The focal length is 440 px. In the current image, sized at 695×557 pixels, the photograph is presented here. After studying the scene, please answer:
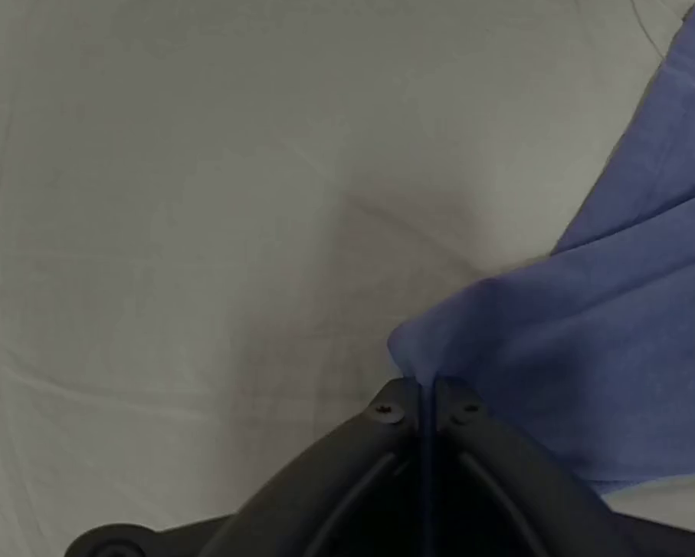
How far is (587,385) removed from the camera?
11.8 cm

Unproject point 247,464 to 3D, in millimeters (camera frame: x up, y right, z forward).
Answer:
(-57, -31, 126)

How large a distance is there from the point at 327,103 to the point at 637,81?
14.3 cm

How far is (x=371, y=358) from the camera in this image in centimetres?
13.3

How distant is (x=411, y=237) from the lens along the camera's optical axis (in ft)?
0.473

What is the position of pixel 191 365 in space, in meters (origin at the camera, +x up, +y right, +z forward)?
(-0.030, -0.051, 0.139)

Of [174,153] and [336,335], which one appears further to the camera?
[174,153]

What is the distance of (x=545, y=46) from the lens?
16.7 centimetres

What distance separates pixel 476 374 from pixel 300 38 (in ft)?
0.552

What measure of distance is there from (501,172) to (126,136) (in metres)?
0.165

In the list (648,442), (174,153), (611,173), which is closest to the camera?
(648,442)

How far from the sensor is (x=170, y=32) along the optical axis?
20.6 cm

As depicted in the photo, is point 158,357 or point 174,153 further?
point 174,153

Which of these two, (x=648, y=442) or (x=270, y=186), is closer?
(x=648, y=442)

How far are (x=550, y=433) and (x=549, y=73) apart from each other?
147mm

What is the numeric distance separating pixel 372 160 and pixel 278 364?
0.079m

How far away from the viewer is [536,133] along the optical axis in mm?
152

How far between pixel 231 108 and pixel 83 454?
149 millimetres

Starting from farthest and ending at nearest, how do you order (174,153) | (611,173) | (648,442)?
(174,153) → (611,173) → (648,442)

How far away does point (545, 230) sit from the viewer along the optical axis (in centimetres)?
13.8

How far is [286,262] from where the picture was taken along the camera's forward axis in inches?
5.80

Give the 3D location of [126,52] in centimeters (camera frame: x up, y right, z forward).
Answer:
(11.8, -13.1, 20.6)

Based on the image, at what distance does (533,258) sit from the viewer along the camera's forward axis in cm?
13.5
